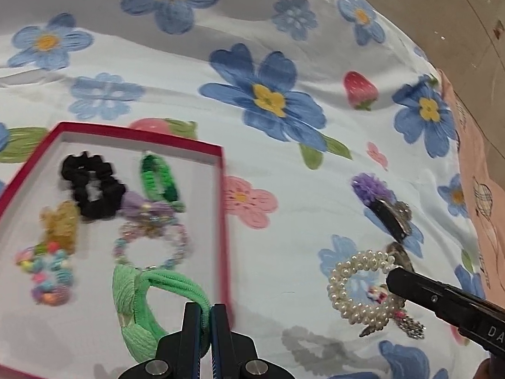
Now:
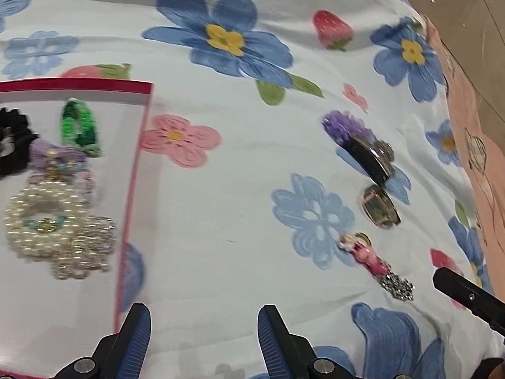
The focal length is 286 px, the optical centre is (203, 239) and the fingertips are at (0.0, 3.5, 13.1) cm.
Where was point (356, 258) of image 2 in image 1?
[381, 305]
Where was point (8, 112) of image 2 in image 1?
[90, 157]
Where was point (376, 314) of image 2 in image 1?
[396, 349]
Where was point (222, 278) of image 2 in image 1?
[288, 322]
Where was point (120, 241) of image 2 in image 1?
[214, 290]
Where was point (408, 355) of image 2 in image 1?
out of view
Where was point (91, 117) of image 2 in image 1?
[170, 174]
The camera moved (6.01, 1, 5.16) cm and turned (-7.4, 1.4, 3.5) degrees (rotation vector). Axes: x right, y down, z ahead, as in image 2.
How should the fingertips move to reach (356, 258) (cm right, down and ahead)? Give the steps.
Match in image 1: (381, 305)
Lens distortion: too large to triangulate
Estimated depth: about 25.3 cm
Right of the camera: about 15.1 cm
Down from the camera: about 1.9 cm
Offset = (right, down, depth) - fingertips = (15.1, 1.9, 25.3) - (0.0, 3.5, 13.1) = (15.1, -1.6, 12.2) cm
Between the fingers? no
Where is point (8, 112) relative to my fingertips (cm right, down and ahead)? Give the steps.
Match in image 1: (90, 157)
Lens distortion: too large to triangulate
Estimated depth: about 21.3 cm
Right of the camera: about -19.4 cm
Down from the camera: about -12.6 cm
Offset = (right, down, depth) - fingertips = (-19.4, -12.6, 21.3) - (0.0, 3.5, 13.1) = (-19.4, -16.1, 8.2) cm
Between the fingers? no
